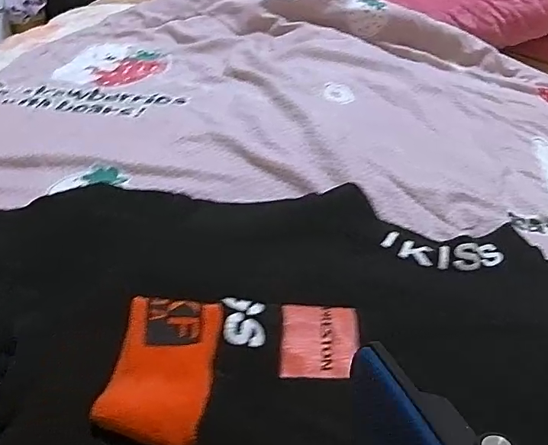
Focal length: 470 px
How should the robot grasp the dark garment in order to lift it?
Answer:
It should pinch a fold of the fabric gently and lift slowly to avoid snagging it.
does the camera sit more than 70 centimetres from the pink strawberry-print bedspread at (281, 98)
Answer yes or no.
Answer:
no
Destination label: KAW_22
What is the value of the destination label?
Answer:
KAW_22
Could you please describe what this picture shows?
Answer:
A black garment with white lettering and orange and pink patches lies on a pale pink printed bed cover, with a dark blue and black object at the lower edge.
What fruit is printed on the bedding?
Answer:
Strawberries
